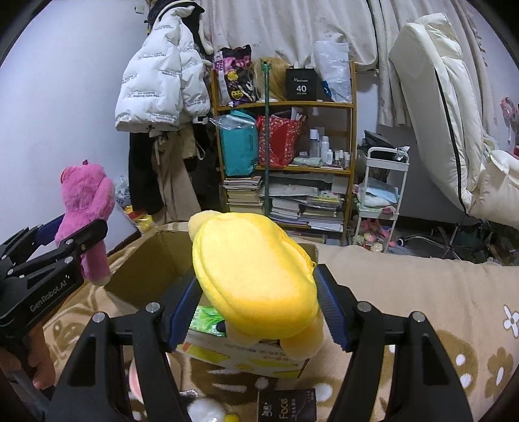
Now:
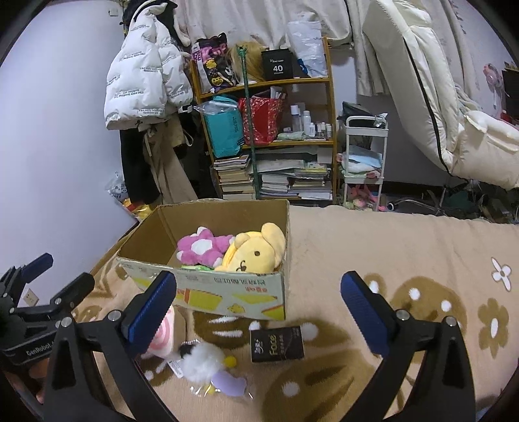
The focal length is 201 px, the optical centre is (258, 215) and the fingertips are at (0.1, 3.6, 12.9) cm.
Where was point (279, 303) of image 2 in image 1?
[297, 368]
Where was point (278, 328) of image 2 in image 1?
[290, 390]
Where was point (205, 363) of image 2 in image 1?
[203, 420]
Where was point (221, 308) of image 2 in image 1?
[225, 362]
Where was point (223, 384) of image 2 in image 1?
out of view
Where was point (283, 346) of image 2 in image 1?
[294, 411]
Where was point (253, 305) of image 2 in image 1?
[265, 366]
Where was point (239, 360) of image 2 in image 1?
[242, 418]
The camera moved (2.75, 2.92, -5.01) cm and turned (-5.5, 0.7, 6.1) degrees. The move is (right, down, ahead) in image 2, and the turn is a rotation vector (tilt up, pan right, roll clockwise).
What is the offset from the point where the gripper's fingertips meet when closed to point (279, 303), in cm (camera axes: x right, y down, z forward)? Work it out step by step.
Match in image 1: (297, 368)
Lens distortion: too large to triangulate
Estimated depth: about 21.9 cm
Right of the camera: about 2.5 cm
Down from the camera: about 10.3 cm
Offset = (right, down, depth) - fingertips = (2.5, 10.3, 21.9) - (0.1, 3.6, 12.9) = (2.4, 6.7, 9.0) cm
If I closed now, would that point be between the fingertips? no
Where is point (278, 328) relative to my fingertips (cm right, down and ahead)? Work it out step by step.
Match in image 1: (290, 390)
Lens distortion: too large to triangulate
Estimated depth: about 22.2 cm
Right of the camera: about 2.5 cm
Down from the camera: about 14.2 cm
Offset = (right, down, depth) - fingertips = (2.5, 14.2, 22.2) - (0.1, 3.6, 12.9) = (2.4, 10.6, 9.3) cm
If I closed now, would that point be between the fingertips? no
